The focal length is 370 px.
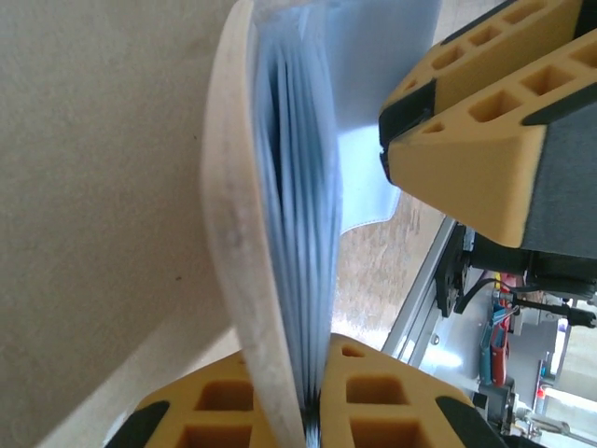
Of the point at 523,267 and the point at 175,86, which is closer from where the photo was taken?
the point at 175,86

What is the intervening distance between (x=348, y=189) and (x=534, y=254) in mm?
321

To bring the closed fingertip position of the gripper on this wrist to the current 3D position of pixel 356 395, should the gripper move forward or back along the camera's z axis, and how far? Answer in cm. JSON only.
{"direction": "back", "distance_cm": 2.2}

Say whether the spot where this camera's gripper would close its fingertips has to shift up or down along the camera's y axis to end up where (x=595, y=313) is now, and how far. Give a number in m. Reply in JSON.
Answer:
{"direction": "down", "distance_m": 0.180}

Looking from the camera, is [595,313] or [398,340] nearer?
[398,340]

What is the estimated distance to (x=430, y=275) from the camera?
343 mm

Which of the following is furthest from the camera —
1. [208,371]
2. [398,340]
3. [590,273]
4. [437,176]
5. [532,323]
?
[532,323]

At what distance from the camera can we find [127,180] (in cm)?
9.1

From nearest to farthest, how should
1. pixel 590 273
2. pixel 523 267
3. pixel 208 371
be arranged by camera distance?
pixel 208 371 < pixel 590 273 < pixel 523 267

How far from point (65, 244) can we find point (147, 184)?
2.4 centimetres

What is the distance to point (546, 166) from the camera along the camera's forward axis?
8.0 cm

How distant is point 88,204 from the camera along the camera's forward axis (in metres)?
0.084

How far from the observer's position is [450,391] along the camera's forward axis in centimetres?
6.3

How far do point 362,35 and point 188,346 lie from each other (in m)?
0.116

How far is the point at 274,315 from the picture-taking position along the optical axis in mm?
61

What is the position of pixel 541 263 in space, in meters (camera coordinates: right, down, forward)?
(0.247, 0.042, 0.360)

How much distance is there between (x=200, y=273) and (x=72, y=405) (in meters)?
0.046

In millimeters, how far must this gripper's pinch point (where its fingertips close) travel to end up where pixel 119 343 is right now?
46

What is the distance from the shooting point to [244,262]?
6.1 cm

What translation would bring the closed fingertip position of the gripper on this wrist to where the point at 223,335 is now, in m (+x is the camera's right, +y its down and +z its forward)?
(-0.025, 0.005, 0.031)

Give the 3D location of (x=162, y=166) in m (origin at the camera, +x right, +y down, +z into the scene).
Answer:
(-0.036, -0.015, 0.098)

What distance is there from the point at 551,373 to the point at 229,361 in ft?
11.489

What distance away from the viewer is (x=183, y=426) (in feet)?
0.188

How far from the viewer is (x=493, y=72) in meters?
0.109

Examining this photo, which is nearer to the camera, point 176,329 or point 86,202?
point 86,202

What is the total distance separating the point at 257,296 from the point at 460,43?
0.109 metres

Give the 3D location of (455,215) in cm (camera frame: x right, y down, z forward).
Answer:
(4.5, -0.2, 10.1)
